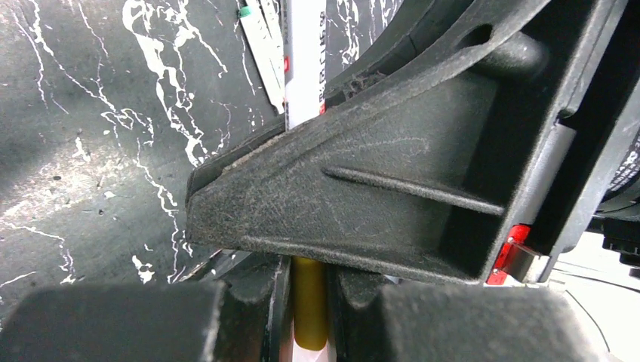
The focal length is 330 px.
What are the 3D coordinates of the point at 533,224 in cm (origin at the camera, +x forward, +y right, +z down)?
(9.2, 6.3, 1.1)

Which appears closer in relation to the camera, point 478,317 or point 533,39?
point 478,317

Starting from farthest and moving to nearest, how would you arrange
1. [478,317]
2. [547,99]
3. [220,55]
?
1. [220,55]
2. [547,99]
3. [478,317]

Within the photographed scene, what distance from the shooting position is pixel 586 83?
0.261 feet

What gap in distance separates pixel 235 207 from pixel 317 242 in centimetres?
2.4

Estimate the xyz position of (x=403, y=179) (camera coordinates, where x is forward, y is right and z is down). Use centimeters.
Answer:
(8.7, 2.4, -0.1)

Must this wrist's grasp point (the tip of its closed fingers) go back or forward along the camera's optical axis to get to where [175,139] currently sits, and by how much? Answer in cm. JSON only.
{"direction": "forward", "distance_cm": 11.1}

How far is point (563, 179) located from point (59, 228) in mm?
259

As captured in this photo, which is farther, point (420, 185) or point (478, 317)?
point (420, 185)

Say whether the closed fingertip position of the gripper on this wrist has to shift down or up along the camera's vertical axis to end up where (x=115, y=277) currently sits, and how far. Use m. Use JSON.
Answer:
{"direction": "down", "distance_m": 0.050}

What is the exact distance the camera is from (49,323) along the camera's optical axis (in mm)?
31

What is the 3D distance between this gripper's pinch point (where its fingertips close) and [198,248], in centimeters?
18.3

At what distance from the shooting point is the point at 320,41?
0.076 meters

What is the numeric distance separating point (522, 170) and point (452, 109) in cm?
2.3

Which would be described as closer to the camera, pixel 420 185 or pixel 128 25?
pixel 420 185

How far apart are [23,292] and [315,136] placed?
0.225 m

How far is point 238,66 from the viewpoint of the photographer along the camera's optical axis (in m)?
0.299

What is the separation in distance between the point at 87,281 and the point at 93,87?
132 millimetres

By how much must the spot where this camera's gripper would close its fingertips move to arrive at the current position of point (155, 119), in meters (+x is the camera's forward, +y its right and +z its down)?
(0.095, -0.117, -0.067)

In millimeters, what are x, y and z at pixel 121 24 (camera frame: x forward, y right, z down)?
(214, -128, -106)

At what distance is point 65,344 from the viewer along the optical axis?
0.098 ft

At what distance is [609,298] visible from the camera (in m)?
0.647

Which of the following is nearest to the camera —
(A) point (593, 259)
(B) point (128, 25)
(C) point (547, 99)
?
(C) point (547, 99)

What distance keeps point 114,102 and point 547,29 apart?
0.782 ft

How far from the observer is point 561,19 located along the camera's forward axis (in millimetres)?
78

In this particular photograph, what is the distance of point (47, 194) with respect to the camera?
196mm

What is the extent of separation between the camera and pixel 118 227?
0.234 metres
